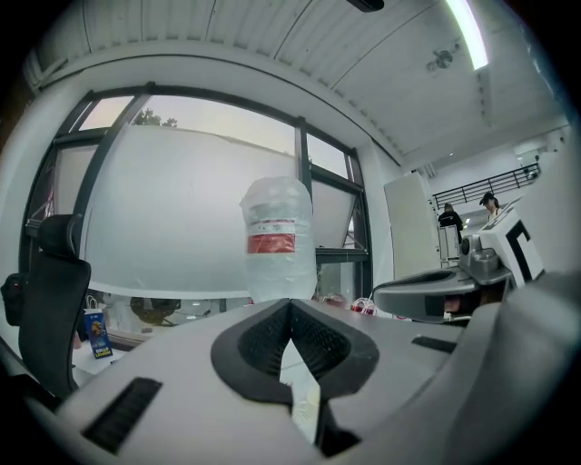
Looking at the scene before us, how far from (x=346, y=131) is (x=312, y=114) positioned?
507 mm

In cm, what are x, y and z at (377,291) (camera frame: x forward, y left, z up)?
(13.6, -10.1, -6.8)

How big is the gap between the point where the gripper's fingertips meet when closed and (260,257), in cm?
29.8

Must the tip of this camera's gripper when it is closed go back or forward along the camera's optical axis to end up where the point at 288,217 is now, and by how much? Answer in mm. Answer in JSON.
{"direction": "forward", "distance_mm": 298}

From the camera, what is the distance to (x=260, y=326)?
0.073 meters

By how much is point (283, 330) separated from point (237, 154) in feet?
3.880

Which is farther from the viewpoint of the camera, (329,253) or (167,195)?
(329,253)

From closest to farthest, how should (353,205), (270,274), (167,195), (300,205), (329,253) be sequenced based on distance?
(270,274) < (300,205) < (167,195) < (329,253) < (353,205)

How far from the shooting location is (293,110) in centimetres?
121.9

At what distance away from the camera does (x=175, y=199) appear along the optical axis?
28.39 inches

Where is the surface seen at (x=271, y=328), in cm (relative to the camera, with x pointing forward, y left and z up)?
(8.2, 1.2, -6.5)

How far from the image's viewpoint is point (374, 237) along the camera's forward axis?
1416 millimetres

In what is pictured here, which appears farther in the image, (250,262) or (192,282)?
(192,282)

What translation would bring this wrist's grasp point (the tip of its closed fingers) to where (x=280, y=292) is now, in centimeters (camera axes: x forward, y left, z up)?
(26.9, 3.2, -12.2)

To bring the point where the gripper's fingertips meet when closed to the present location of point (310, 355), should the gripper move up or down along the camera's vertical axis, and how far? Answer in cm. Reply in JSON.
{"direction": "down", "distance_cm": 3.4}

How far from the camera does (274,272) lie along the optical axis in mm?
380

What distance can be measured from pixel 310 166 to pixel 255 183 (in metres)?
0.960

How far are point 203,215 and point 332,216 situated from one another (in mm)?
1180

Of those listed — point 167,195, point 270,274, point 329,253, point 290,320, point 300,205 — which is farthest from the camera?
point 329,253

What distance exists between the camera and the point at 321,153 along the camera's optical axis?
149.7 centimetres

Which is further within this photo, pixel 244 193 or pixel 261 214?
pixel 244 193

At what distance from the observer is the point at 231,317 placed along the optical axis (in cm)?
7.7

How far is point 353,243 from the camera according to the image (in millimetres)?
1535

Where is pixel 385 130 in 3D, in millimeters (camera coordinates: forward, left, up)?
(1535, -1451, 1549)

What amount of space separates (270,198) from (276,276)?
0.234 m

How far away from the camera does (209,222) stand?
813mm

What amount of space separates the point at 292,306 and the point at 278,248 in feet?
0.951
